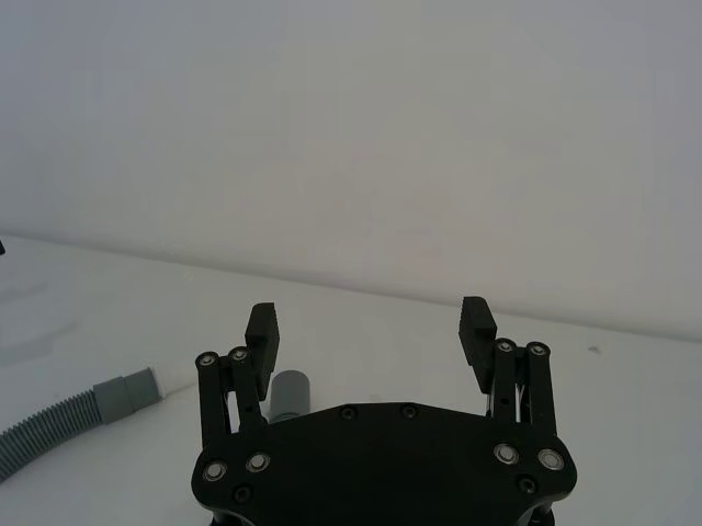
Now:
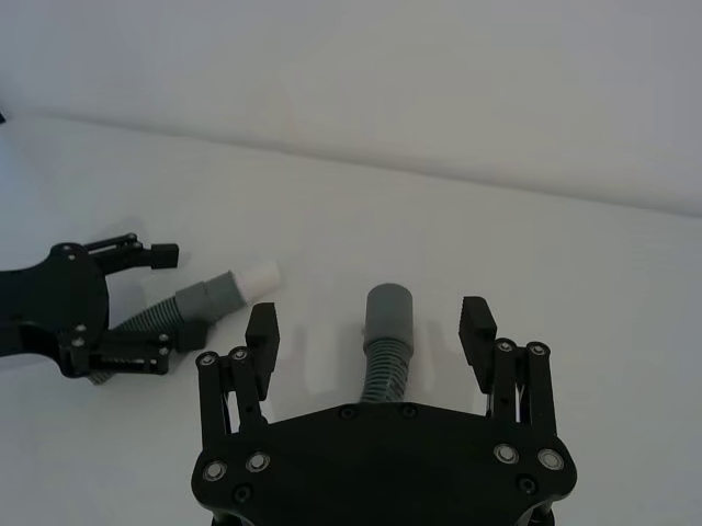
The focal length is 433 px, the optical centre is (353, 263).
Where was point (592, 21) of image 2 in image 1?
[441, 180]
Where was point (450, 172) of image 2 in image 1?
[343, 279]
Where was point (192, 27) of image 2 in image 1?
[128, 146]
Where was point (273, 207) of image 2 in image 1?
[189, 302]
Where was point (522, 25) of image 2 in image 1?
[395, 177]
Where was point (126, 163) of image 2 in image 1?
[40, 256]
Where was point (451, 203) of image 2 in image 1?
[344, 304]
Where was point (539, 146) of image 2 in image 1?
[411, 262]
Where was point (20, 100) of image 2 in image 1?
out of view
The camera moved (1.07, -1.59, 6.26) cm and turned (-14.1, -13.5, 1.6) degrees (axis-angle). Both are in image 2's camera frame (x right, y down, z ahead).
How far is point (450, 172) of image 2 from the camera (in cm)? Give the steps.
In image 1: (343, 279)
Lens distortion: small
With the camera's turn undone = (343, 279) rotated by (14.1, 13.5, -1.6) degrees = (447, 169)
Parallax in x = 447 − 450 = -3 px, too small to triangulate
Depth by eye ≈ 38.7 cm
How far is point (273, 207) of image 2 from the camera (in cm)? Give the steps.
In image 1: (189, 302)
Lens distortion: small
With the camera's turn undone = (189, 302) rotated by (14.1, 13.5, -1.6) degrees = (297, 198)
Parallax in x = 297 − 273 = 24 px
Pixels from centre = 297 − 353 = -56 px
Depth = (focal length × move right − pixels from centre × move ahead) / parallax = (433 × 1.07 − (-56) × 6.26) / 24 = (463.31 − (-350.56)) / 24 = 813.87 / 24 = 33.9 cm
